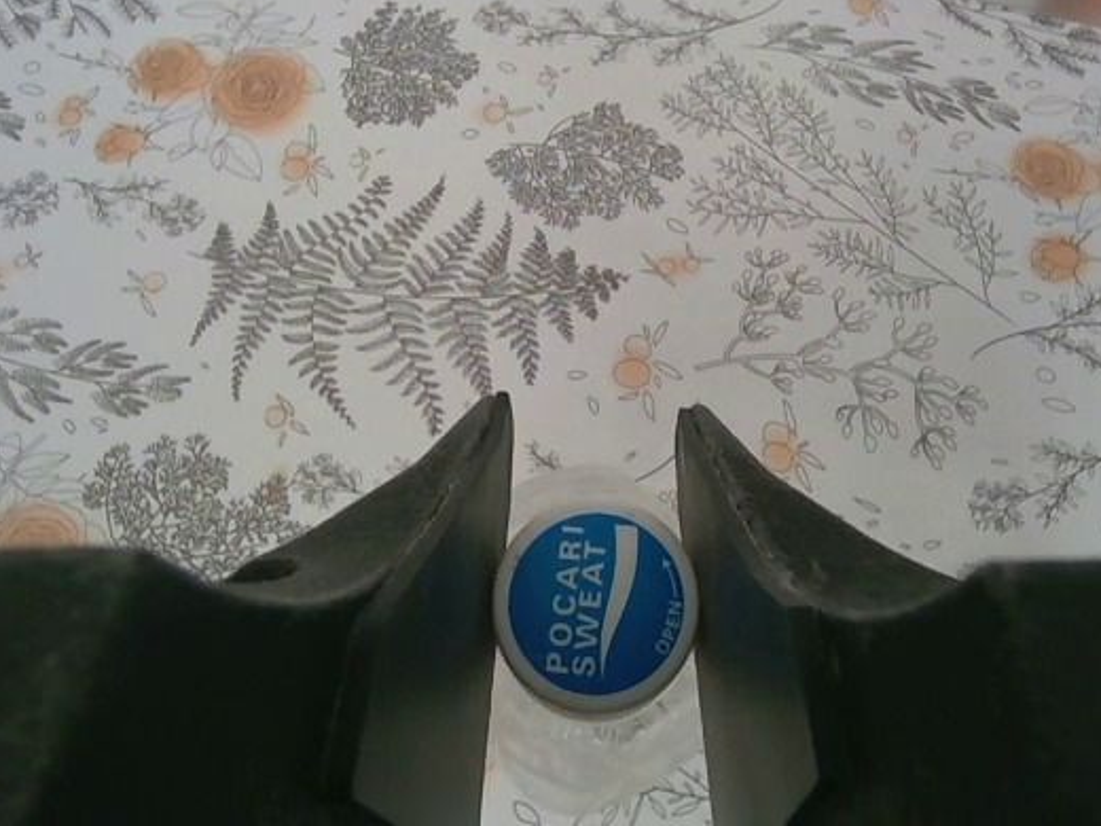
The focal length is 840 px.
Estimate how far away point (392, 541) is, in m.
0.084
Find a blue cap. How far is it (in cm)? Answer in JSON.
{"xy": [593, 591], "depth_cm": 11.4}
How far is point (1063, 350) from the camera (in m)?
0.301
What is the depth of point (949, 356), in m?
0.299
